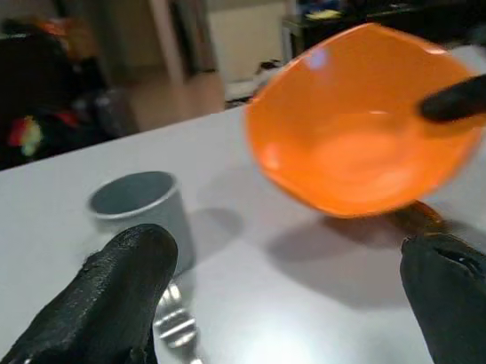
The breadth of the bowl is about 18.2 cm.
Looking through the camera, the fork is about 25.5 cm away.
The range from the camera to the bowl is 35.0 cm.
